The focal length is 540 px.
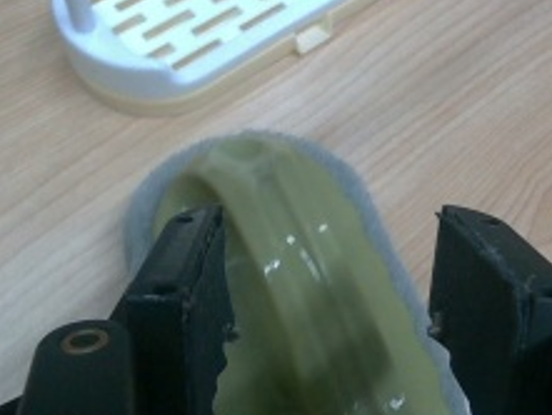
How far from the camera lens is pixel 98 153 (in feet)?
0.650

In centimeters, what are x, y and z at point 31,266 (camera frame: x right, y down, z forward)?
(-8.1, 1.9, 17.8)

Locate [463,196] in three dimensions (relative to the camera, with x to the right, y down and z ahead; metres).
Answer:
(0.070, -0.004, 0.202)

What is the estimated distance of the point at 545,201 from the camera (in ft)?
0.667

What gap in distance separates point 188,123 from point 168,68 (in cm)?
2.4

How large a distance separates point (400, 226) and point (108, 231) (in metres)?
0.102

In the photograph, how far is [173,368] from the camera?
0.073m

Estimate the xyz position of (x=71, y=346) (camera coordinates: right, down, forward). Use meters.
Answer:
(-0.026, 0.018, 0.069)

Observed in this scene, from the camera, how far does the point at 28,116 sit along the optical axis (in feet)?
0.666

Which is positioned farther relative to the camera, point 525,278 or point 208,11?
point 208,11

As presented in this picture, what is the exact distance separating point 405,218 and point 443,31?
9.3cm

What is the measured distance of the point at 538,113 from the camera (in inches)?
8.71

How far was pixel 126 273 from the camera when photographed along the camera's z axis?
0.180 meters

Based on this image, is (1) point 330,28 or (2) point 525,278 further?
(1) point 330,28

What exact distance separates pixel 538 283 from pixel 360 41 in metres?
0.175

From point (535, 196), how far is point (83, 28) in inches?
6.82

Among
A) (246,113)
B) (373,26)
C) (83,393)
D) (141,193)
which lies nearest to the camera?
(83,393)

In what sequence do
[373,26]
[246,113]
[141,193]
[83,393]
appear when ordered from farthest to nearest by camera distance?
[373,26], [246,113], [141,193], [83,393]

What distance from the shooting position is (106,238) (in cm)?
18.5

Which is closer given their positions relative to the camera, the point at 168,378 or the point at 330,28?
the point at 168,378

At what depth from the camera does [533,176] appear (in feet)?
0.681

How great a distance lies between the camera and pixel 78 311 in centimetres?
17.3
